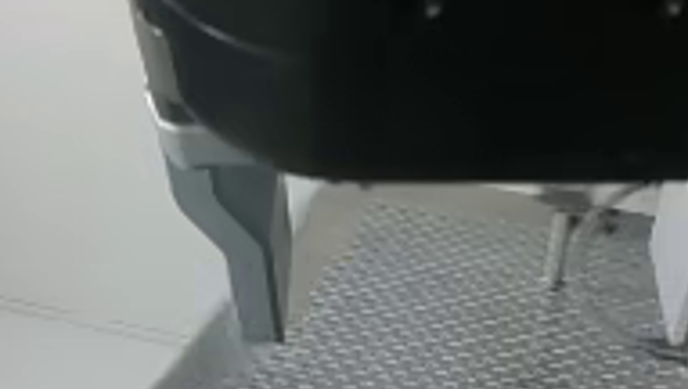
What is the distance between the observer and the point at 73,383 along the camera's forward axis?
1.89 metres

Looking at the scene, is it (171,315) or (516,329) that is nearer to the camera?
(516,329)

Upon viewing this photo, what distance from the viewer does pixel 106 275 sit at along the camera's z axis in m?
1.97

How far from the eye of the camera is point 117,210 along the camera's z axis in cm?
189.6

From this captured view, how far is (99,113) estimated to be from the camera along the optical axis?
5.946 feet

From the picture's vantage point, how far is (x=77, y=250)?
1965 mm

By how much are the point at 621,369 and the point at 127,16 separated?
111.5 centimetres

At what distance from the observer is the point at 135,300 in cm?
197.3

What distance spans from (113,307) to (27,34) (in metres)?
0.51

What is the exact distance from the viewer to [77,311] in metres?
2.03

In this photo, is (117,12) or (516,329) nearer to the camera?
(516,329)

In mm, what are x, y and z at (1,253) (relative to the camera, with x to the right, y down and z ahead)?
(-623, 110, 2028)

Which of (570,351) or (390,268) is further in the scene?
(390,268)

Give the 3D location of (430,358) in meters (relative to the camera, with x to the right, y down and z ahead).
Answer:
(0.066, 0.126, 0.834)

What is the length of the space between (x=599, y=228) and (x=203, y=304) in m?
1.04

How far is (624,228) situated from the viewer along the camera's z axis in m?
1.02

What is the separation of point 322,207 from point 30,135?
98.3 cm

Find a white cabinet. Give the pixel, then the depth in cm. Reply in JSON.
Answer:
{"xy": [5, 109], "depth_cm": 187.4}
